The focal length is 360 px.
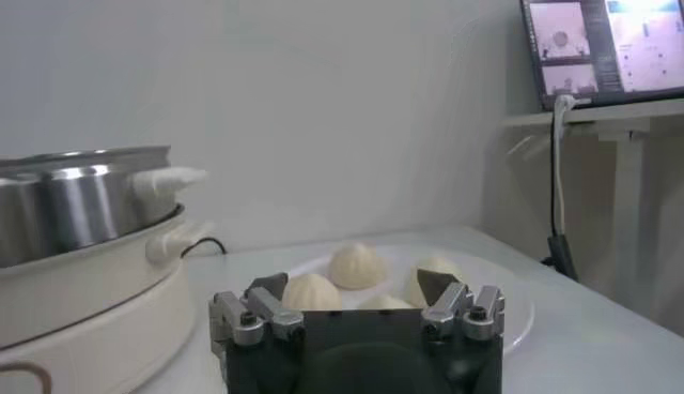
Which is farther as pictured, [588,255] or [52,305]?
[588,255]

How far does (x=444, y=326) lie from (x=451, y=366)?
0.018 meters

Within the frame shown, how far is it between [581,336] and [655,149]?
1.491 feet

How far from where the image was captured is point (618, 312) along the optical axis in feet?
1.353

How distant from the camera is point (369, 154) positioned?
2.515ft

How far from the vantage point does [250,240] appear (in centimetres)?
75.3

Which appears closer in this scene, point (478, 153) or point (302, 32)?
point (302, 32)

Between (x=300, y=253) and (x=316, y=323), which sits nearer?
(x=316, y=323)

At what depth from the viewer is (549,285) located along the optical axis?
19.25 inches

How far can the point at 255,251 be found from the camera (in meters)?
0.739

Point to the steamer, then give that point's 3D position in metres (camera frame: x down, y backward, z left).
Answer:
(81, 202), at (0.001, -0.291, 0.219)

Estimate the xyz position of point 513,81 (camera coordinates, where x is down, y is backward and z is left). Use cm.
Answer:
(-26.8, -79.4, -37.8)

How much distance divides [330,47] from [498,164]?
1.501 feet

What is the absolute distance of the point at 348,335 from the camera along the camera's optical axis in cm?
14.5

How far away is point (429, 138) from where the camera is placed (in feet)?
2.570

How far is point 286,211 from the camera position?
2.482 ft

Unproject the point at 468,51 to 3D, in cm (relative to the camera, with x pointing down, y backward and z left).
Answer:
(-32.4, -76.7, -26.7)

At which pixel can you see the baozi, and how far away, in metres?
[358, 264], 0.508 metres

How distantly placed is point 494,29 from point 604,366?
696 millimetres
